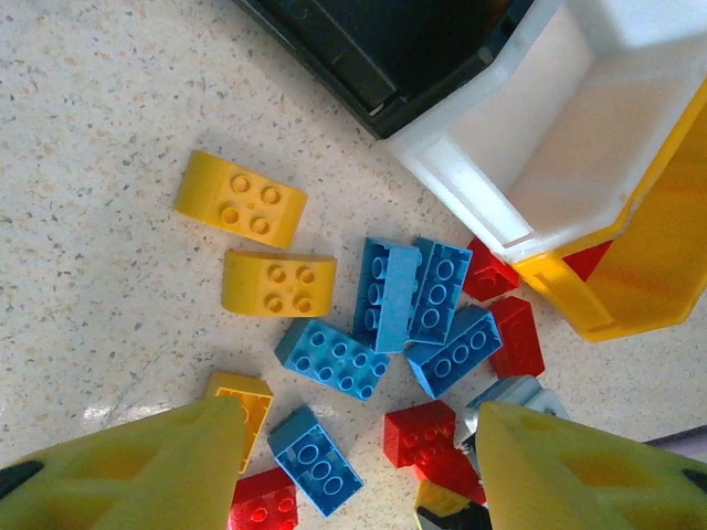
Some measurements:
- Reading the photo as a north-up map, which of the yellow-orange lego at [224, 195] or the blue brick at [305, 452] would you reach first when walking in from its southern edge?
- The blue brick.
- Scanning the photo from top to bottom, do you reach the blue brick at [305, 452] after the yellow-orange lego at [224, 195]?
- Yes.
